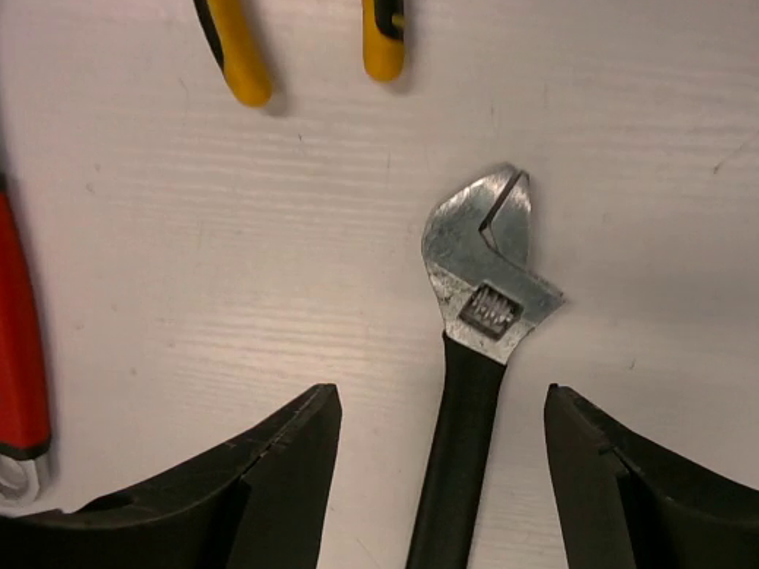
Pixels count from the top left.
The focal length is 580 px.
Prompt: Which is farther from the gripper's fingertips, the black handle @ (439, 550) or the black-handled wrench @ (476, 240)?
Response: the black handle

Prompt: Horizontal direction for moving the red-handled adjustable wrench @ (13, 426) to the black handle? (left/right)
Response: right

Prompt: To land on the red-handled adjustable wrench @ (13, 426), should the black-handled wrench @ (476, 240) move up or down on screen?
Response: down

